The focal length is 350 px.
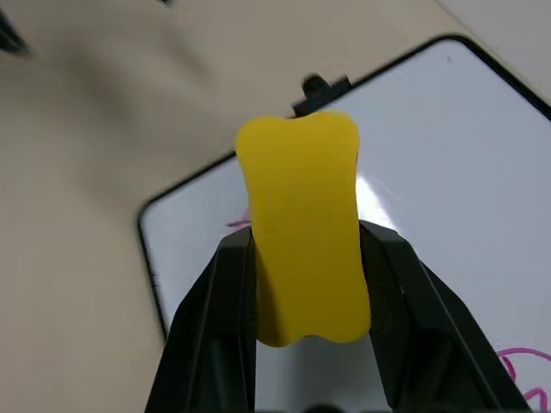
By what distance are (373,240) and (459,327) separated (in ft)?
0.089

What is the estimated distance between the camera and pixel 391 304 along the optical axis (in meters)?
0.071

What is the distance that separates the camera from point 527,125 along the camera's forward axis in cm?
13.2

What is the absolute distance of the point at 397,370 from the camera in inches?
2.69

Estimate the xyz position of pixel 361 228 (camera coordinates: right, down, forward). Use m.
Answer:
(0.023, 0.006, 0.094)

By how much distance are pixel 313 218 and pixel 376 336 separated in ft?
0.105

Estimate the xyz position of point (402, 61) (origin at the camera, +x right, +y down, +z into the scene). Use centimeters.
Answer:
(5.8, -6.7, 15.8)

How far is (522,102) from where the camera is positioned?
5.35 inches

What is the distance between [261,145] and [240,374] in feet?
0.192

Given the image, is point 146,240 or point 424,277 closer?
point 424,277

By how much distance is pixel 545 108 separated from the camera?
133 millimetres

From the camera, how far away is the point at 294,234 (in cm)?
8.9

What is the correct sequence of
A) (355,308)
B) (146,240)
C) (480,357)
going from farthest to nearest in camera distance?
1. (146,240)
2. (355,308)
3. (480,357)

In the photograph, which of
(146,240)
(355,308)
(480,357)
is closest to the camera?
(480,357)

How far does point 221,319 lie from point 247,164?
4.6 cm

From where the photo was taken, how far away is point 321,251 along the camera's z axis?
88 mm

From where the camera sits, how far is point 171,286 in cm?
15.9

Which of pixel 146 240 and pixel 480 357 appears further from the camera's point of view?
pixel 146 240

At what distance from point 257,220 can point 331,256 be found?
0.070 ft

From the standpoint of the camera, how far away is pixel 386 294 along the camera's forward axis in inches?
2.91

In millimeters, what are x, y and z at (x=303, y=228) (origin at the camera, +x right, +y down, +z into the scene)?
(7, 6, 89)

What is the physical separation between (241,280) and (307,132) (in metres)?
0.046

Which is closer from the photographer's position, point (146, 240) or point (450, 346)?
point (450, 346)
